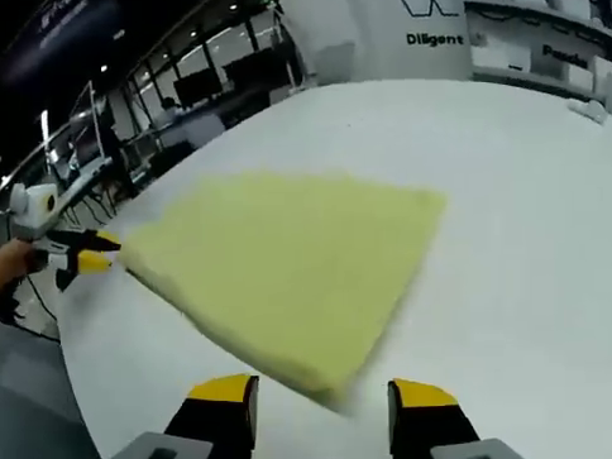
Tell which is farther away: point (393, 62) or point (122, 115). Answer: point (122, 115)
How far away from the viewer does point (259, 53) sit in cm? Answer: 275
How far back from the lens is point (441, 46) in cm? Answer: 176
